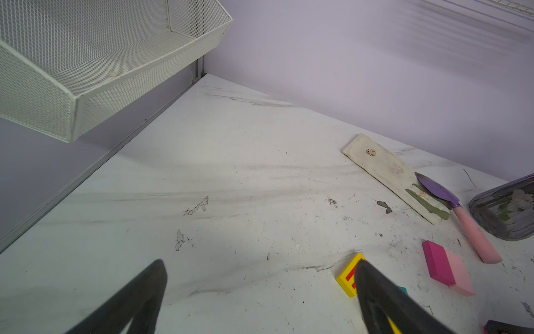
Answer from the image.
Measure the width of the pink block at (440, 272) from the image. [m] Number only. 0.039
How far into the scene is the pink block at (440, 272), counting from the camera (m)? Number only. 0.310
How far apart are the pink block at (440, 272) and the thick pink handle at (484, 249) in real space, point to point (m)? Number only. 0.136
